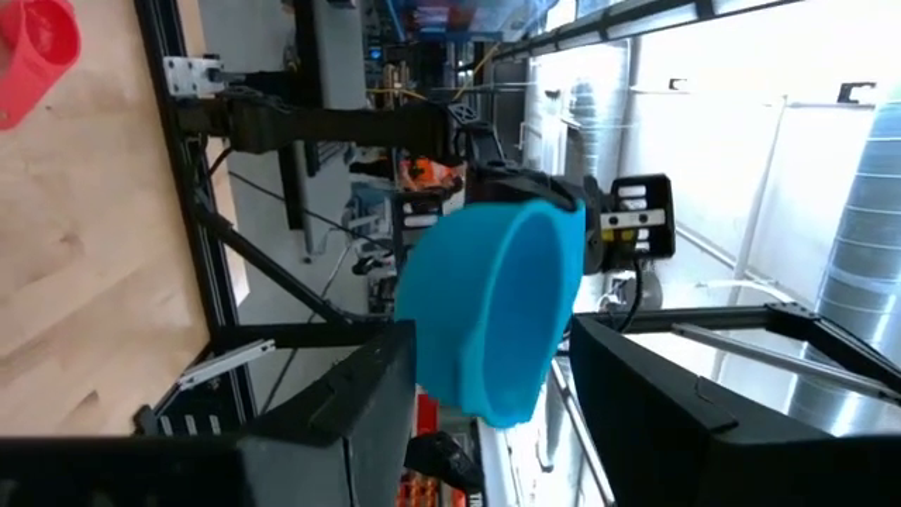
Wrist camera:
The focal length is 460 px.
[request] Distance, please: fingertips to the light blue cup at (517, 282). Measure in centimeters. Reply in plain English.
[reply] roughly 5.7 centimetres
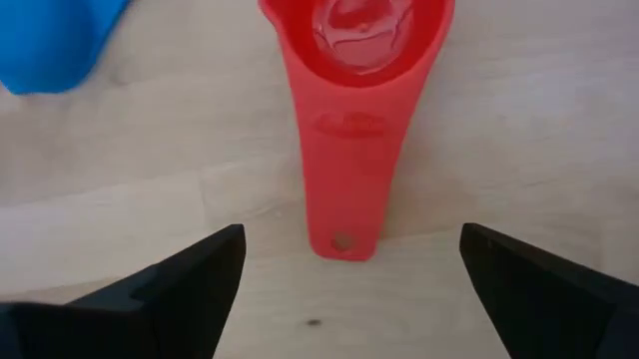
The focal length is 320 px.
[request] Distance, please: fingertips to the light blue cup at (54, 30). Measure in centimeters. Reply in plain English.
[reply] roughly 15.9 centimetres
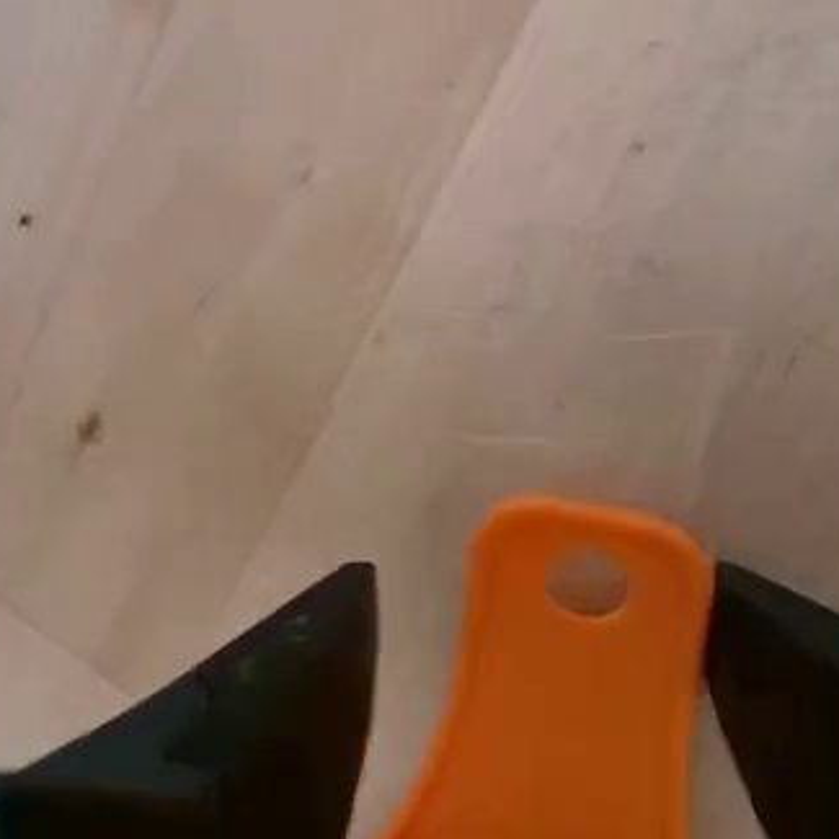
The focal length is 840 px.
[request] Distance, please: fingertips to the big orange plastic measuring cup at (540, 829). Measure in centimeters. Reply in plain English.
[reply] roughly 2.7 centimetres
